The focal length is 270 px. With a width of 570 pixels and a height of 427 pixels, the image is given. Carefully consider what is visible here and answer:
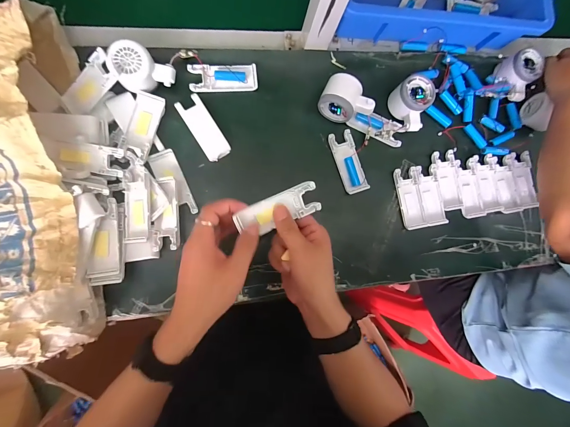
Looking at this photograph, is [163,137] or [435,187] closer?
[163,137]

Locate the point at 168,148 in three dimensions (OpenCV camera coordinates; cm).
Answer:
(-17.9, -9.9, 41.4)

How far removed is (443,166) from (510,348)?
16.02 inches

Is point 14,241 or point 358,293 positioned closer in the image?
point 14,241

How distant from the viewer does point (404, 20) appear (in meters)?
0.482

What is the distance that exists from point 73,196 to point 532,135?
75.8cm

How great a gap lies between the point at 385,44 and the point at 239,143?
13.19 inches

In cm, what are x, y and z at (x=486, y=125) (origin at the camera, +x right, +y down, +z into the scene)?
(37.9, -16.5, 50.9)

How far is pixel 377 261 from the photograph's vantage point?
17.69 inches

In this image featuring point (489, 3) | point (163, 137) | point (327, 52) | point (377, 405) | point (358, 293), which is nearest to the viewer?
point (377, 405)

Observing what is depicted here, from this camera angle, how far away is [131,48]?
37.0cm

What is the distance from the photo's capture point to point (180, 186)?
16.29 inches

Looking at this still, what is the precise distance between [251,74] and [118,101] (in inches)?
8.13

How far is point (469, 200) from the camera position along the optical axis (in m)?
0.491

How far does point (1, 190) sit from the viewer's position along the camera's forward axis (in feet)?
1.085

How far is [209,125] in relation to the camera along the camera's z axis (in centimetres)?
42.8

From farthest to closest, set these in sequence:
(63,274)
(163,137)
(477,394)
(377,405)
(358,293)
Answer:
1. (477,394)
2. (358,293)
3. (163,137)
4. (377,405)
5. (63,274)

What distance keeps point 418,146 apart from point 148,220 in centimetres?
46.8

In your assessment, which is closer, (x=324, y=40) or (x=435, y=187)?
(x=324, y=40)

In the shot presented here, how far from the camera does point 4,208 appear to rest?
331mm

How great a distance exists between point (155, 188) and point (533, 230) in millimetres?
672

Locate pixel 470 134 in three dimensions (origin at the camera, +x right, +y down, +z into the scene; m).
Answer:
(0.344, -0.146, 0.501)

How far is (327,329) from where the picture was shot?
1.051 ft
